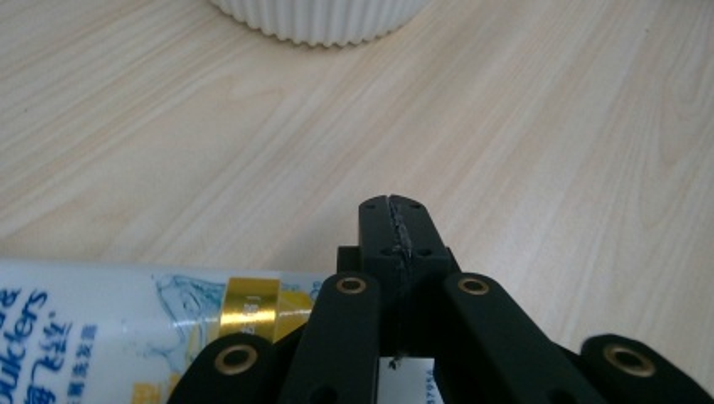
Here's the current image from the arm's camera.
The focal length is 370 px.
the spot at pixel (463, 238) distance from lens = 14.9 centimetres
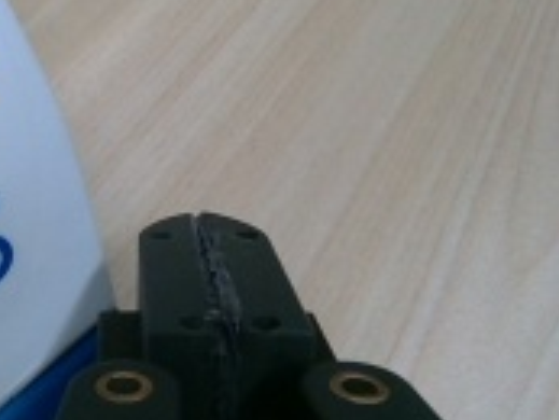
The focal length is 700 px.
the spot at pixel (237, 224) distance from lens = 10.8 centimetres
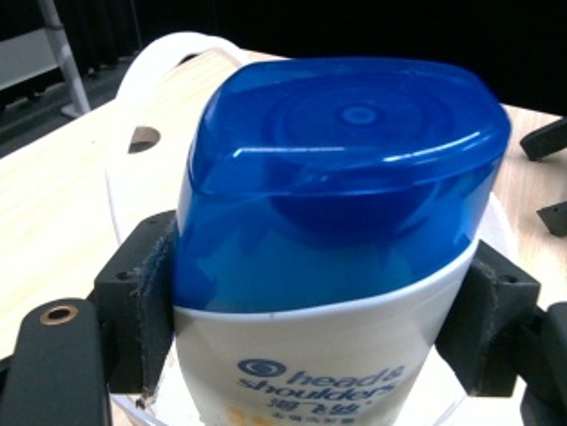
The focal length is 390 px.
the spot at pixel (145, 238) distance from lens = 8.2 centimetres
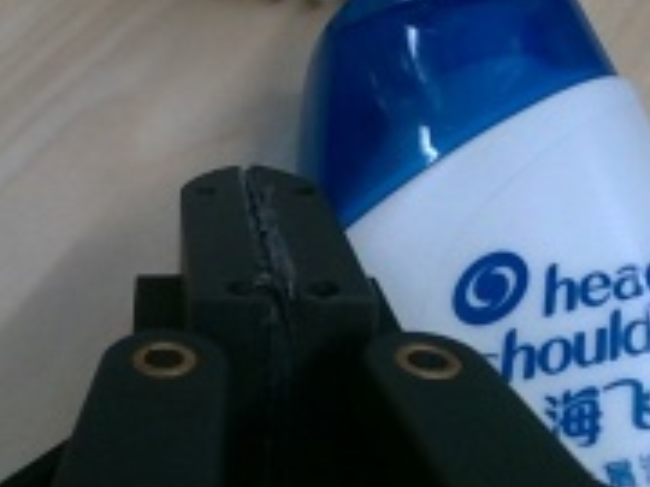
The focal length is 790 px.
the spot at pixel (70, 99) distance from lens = 12.9 centimetres
